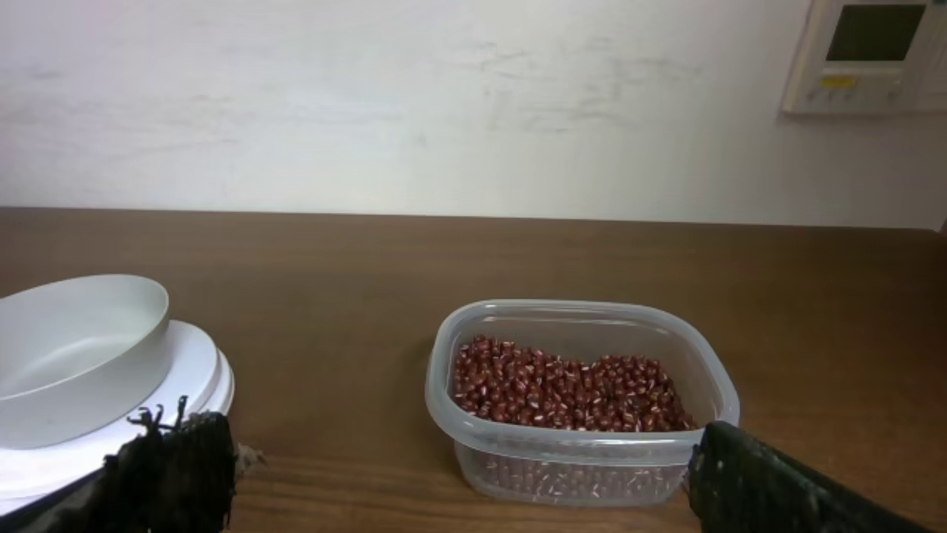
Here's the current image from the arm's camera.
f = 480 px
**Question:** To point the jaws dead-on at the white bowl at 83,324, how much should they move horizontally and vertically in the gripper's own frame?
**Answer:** 26.4cm left / 10.0cm down

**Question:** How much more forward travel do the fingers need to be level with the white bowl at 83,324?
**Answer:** 20.4cm

